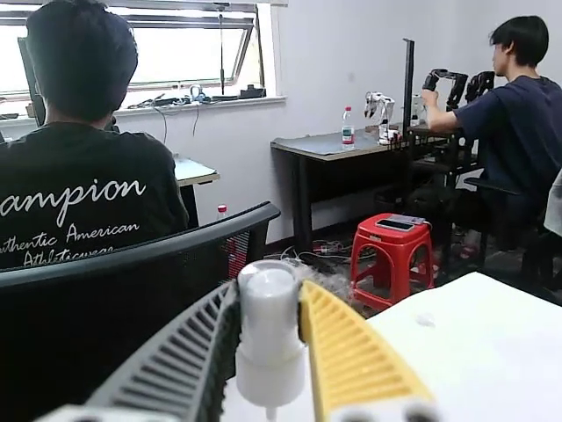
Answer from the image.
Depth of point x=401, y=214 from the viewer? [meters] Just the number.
1.865
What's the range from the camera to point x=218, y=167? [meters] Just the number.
2.157
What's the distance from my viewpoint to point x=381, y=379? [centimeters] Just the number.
8.7
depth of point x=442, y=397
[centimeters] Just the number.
43.5
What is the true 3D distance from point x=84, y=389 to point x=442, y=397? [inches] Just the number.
18.5
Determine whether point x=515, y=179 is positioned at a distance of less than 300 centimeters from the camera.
Yes
